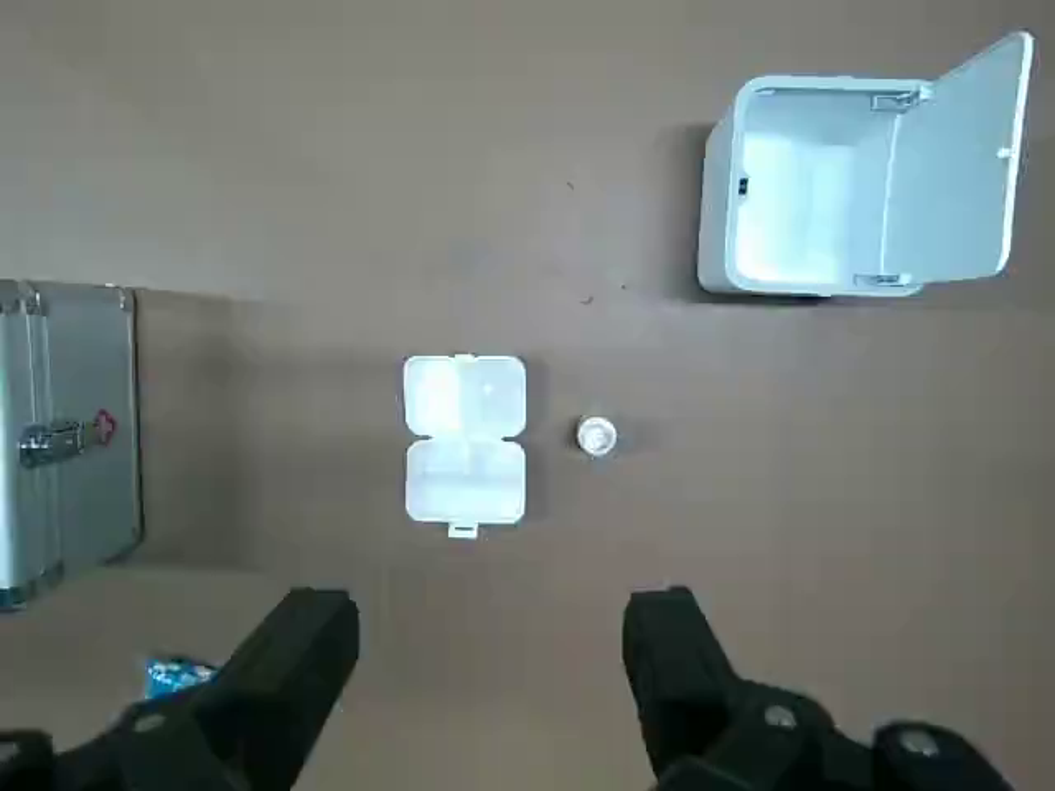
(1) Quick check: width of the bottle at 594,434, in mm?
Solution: It's about 39 millimetres across.
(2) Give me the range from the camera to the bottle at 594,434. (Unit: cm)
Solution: It's roughly 55.2 centimetres from the lens.
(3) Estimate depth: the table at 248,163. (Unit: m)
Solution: About 0.572 metres.
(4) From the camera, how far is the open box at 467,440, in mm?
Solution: The depth is 587 millimetres.
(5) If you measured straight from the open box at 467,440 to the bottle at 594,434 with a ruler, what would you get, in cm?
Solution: It comes to 11.9 centimetres.
